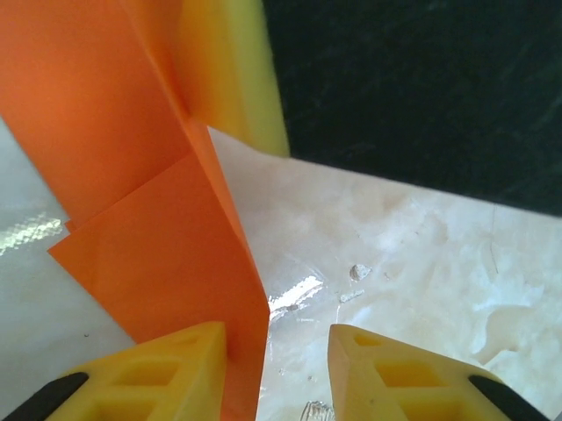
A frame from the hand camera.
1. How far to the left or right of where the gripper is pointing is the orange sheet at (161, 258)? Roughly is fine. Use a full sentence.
The left-right offset of the orange sheet at (161, 258) with respect to the end effector is 3 centimeters to the left.
